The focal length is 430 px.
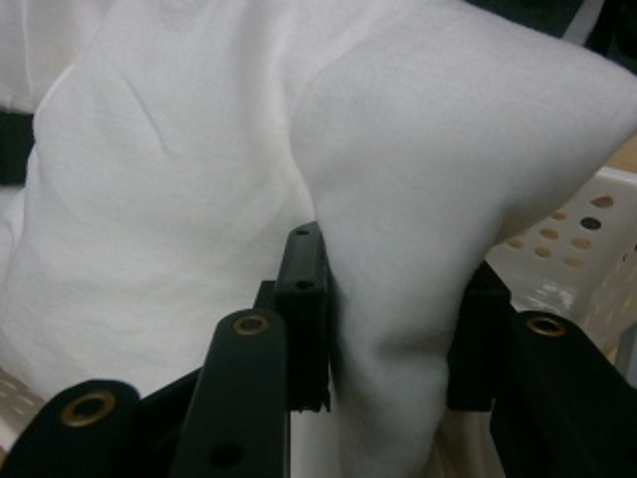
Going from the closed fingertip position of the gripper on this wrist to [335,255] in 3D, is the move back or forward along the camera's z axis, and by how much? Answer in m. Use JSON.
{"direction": "back", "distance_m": 0.033}

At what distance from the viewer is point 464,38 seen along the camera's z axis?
0.067m

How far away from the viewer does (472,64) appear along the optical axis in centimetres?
6.4

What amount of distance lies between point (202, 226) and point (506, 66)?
0.221 ft

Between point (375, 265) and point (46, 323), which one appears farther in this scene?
point (46, 323)

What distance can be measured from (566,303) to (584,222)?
0.054m

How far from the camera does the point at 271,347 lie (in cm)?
6.2

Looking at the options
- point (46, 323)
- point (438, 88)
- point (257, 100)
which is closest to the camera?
point (438, 88)

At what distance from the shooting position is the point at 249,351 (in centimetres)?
6.1

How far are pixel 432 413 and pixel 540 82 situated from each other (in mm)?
57

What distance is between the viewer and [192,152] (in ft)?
0.308

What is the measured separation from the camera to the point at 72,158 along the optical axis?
4.76 inches

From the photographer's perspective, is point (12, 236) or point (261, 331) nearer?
point (261, 331)

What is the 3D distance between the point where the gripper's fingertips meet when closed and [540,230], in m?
0.142

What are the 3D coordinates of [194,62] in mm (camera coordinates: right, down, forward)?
(-26, -38, 92)

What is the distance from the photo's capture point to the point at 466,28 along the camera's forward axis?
0.069 meters

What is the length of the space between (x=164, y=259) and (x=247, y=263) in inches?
0.77

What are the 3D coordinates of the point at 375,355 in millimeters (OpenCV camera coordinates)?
(10, 20, 74)

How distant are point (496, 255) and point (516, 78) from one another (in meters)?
0.201

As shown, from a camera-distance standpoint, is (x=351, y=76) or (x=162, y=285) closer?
(x=351, y=76)

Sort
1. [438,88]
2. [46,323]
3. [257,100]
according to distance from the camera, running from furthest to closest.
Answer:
1. [46,323]
2. [257,100]
3. [438,88]

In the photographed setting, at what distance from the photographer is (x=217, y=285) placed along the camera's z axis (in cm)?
10.0

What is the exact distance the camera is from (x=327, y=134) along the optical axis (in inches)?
3.00

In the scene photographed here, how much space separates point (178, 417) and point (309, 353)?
0.074ft

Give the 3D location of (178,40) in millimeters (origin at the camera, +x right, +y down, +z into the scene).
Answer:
(-30, -43, 94)

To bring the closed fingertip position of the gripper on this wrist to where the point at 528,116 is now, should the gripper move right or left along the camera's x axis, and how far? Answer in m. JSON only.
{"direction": "right", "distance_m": 0.017}

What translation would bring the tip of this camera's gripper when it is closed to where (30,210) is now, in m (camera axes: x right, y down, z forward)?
(-0.103, -0.016, 0.027)
